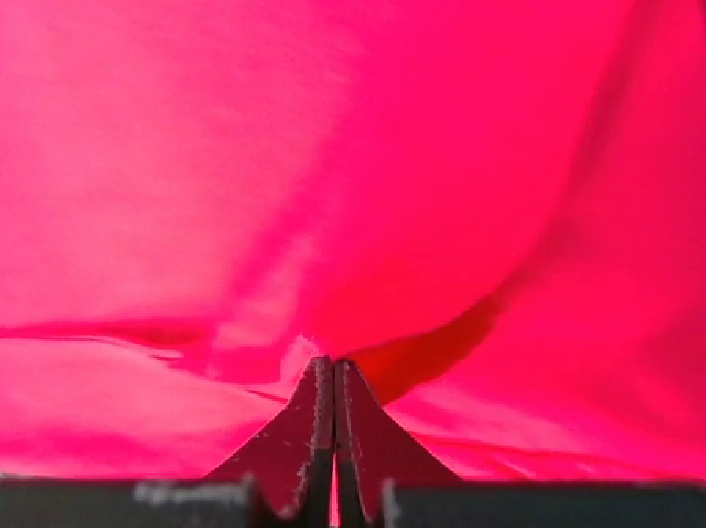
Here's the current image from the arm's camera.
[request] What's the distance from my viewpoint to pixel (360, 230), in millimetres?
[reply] 179
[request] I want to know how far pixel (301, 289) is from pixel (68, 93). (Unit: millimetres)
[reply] 124
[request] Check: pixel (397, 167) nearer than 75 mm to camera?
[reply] no
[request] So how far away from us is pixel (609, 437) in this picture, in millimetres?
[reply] 157
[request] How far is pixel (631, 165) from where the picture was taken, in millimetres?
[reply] 137
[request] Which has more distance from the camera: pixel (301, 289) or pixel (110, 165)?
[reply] pixel (110, 165)
